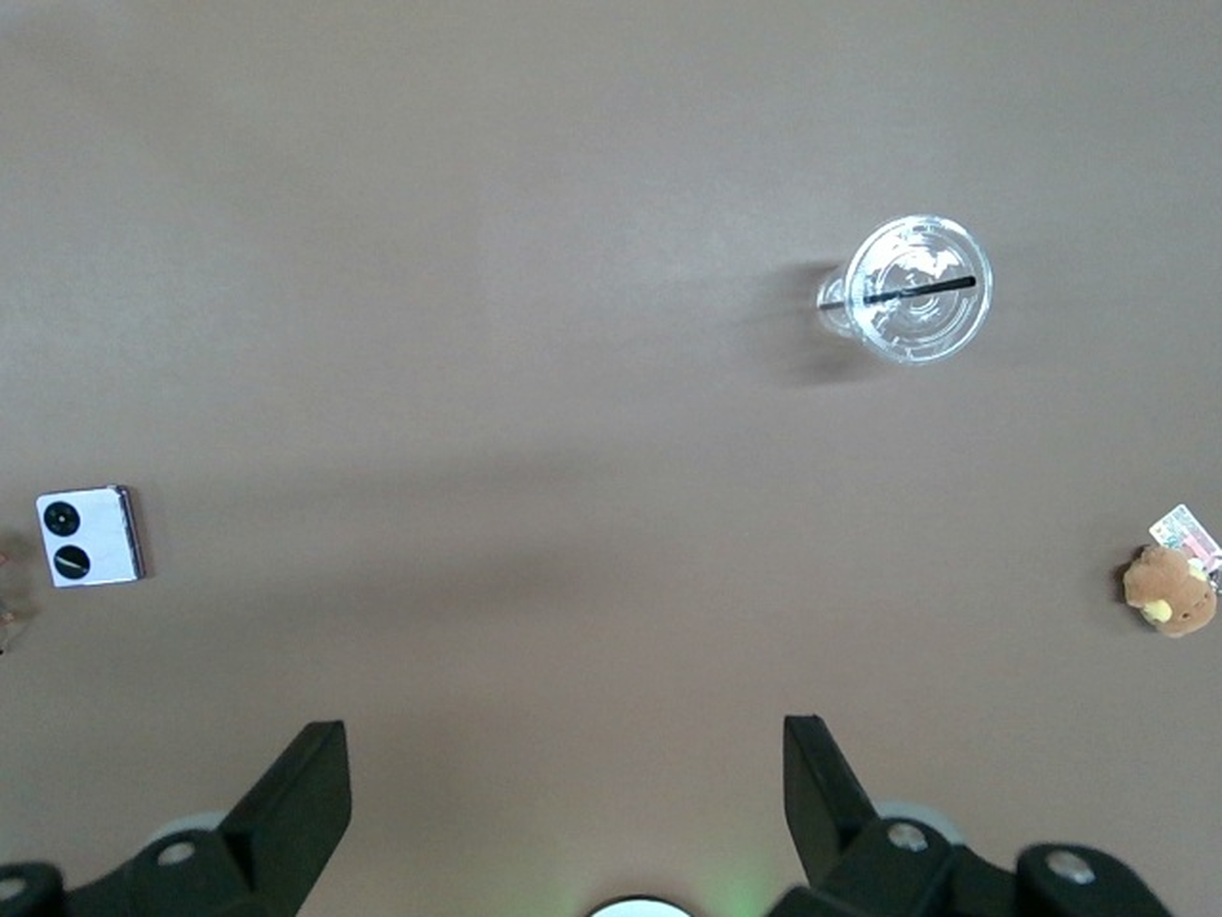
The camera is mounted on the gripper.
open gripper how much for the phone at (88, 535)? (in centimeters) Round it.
8 cm or so.
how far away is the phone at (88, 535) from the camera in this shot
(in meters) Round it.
0.64 m, roughly.
